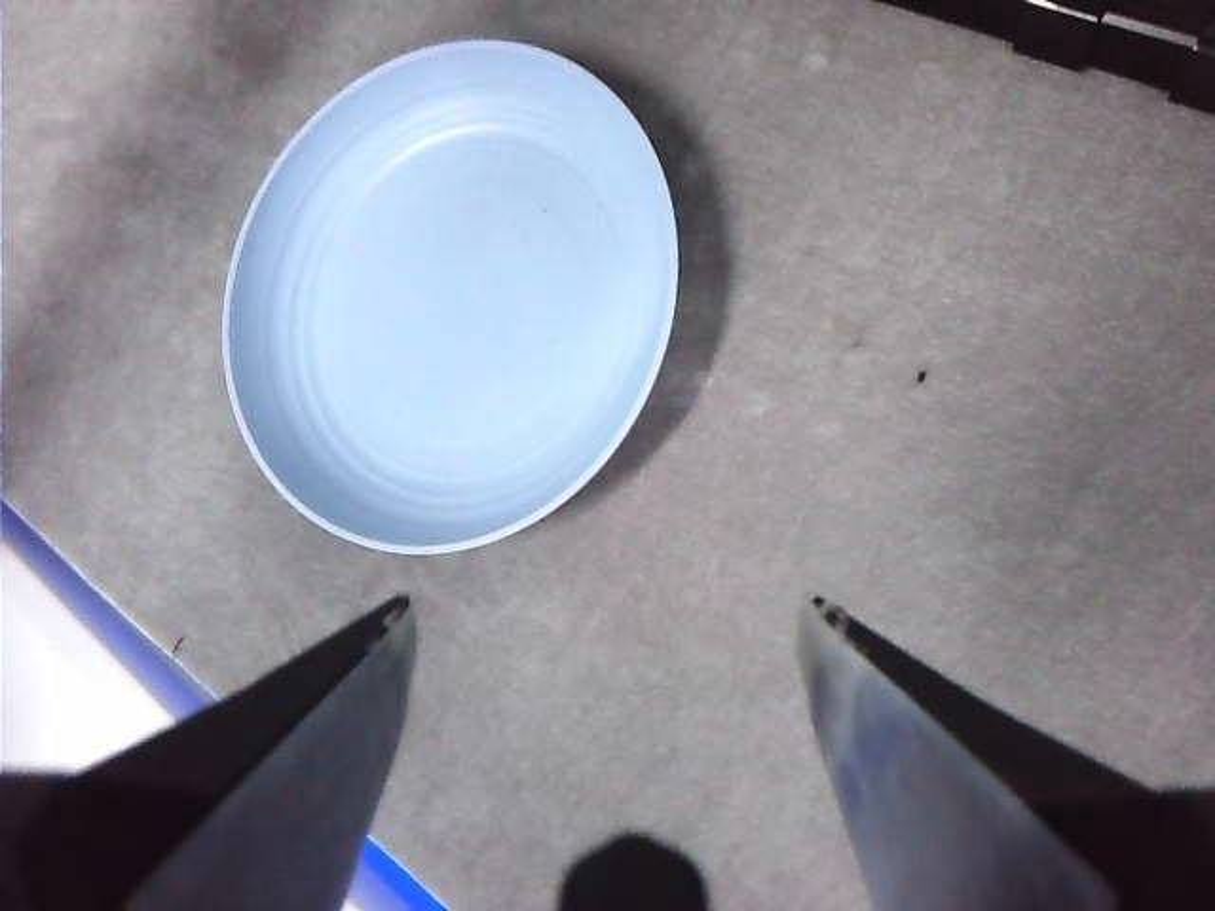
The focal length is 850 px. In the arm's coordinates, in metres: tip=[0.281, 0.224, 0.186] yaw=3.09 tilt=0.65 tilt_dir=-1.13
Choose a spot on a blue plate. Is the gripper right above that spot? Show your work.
Blue plate: at (448, 304)
Going straight down, the gripper lands at: (790, 621)
Error right in the image: about -0.135 m
Error up in the image: about 0.127 m
Image right, in the arm's axes = (cos(yaw), sin(yaw)) = (cos(3.09), sin(3.09)) = (-0.999, 0.052)
Image up, in the arm's axes = (-sin(yaw), cos(yaw)) = (-0.052, -0.999)
Move = error right * image right + error up * image up = -0.135 * (-0.999, 0.052) + 0.127 * (-0.052, -0.999) = (0.128, -0.134) m
Target = tip + move = (0.281, 0.224) + (0.128, -0.134) = (0.409, 0.090) m
Length of the move = sqrt(0.128^2 + (-0.134)^2) = 0.185 m
Lined up (within 0.02 m)? 0.185 >= 0.02, so no
